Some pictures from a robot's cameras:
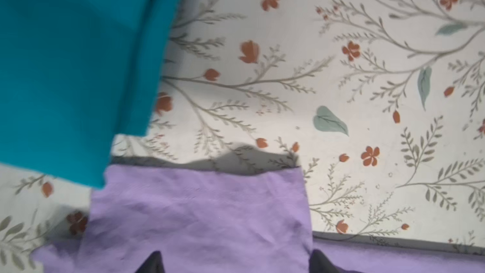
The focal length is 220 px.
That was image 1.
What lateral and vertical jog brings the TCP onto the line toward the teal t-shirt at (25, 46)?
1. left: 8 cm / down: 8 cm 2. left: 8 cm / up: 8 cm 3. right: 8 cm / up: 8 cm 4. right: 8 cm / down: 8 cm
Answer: 2
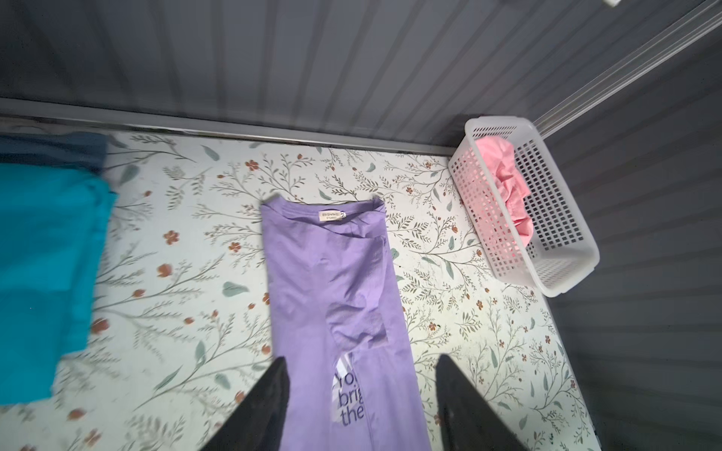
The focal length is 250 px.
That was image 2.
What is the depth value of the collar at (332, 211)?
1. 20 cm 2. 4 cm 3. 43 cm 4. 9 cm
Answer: 3
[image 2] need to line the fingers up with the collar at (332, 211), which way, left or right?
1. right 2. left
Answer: 2
